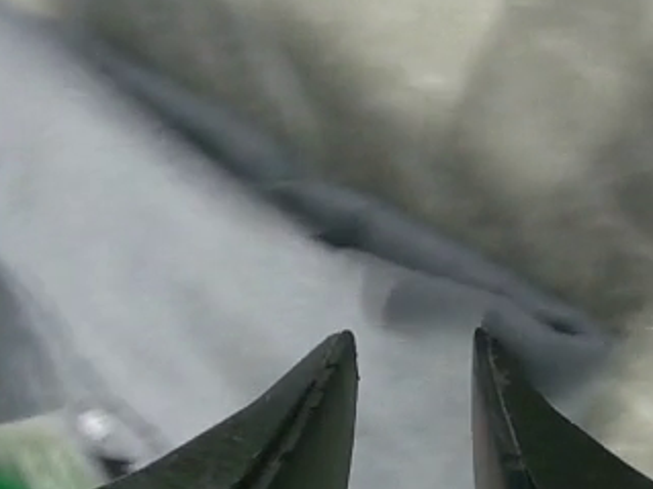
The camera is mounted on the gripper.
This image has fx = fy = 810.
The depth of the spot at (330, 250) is 19 centimetres.
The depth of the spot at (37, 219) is 26 centimetres.
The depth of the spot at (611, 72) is 13 centimetres.
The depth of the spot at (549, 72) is 13 centimetres.
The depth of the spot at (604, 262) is 14 centimetres.
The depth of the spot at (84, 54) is 23 centimetres.
